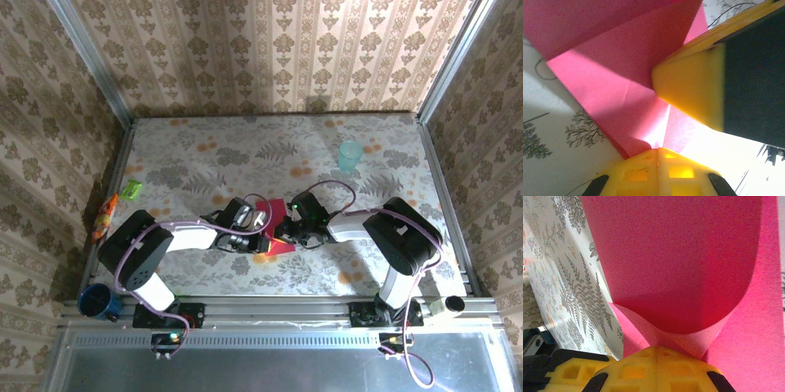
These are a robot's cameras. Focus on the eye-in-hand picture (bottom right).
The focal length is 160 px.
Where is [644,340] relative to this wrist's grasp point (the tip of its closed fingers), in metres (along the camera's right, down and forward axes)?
(-0.008, -0.006, 0.008)

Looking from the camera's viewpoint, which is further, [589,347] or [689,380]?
[589,347]

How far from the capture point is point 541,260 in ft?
0.858

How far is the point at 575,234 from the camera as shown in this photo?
0.436ft

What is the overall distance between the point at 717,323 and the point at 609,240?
77 millimetres

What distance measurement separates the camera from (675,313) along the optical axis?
2.99 inches

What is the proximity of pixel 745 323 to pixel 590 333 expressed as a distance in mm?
170

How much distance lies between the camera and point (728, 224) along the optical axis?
0.049 m

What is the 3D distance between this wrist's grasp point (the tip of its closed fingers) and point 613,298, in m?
0.050

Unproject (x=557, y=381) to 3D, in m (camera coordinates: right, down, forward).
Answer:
(-0.060, 0.054, 0.097)

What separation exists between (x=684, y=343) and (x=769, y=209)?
0.201 ft

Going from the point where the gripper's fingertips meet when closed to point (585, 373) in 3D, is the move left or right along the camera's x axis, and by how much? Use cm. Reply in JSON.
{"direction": "left", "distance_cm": 4.8}

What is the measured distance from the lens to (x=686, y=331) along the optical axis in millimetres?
75

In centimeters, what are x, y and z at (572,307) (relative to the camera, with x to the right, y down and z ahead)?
(-10.8, 1.8, 20.7)

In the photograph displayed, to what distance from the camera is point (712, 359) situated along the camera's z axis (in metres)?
0.069

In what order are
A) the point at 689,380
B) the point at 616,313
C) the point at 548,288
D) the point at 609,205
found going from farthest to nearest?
1. the point at 548,288
2. the point at 616,313
3. the point at 609,205
4. the point at 689,380

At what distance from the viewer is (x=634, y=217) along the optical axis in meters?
0.077

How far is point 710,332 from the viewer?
66 mm

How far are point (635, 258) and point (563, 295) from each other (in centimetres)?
18.0

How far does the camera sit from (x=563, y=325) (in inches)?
11.49

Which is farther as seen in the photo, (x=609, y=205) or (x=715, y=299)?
(x=609, y=205)

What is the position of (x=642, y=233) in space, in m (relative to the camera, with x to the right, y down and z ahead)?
(-0.006, -0.029, 0.076)

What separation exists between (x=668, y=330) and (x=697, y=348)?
1.8cm

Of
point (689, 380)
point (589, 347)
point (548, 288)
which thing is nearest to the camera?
point (689, 380)

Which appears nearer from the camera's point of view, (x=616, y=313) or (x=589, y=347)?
(x=616, y=313)

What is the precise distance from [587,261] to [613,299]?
0.140 feet

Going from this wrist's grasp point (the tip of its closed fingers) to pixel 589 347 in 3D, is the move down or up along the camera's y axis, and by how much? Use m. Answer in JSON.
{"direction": "down", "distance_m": 0.035}
